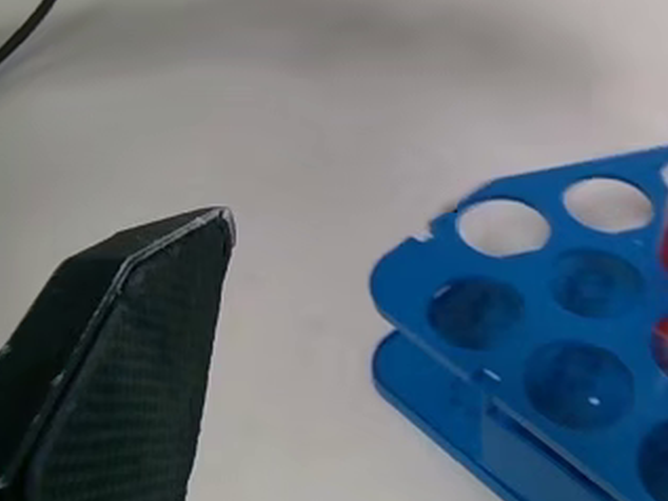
the depth at pixel (631, 318)?
A) 22.4 centimeters
B) 15.7 centimeters

A) 22.4 centimeters

Could you work out the distance between pixel (629, 287) and pixel (74, 339)?
A) 30.8 centimeters
B) 19.9 centimeters

B) 19.9 centimeters

Which is nearest the camera out of pixel (629, 287) and pixel (315, 356)?
A) pixel (629, 287)
B) pixel (315, 356)

A) pixel (629, 287)

From where this photo was taken, how far away is pixel (156, 194)?
A) 19.9 centimeters
B) 11.6 centimeters
C) 34.3 centimeters

C) 34.3 centimeters

Estimate the camera's range to pixel (97, 369).
A) 27.7 centimeters
B) 55.3 centimeters
C) 7.0 centimeters
D) 13.9 centimeters

C) 7.0 centimeters

How far off is pixel (409, 472) from whoever took this picture?
A) 42.0 centimeters
B) 24.8 centimeters
C) 14.6 centimeters

B) 24.8 centimeters

What's the distance from my viewpoint to pixel (74, 339)?
A) 7.0 centimeters
B) 14.3 centimeters

A) 7.0 centimeters

how far away is pixel (631, 318) from pixel (315, 356)
A) 20.2 centimeters
B) 10.6 centimeters

B) 10.6 centimeters

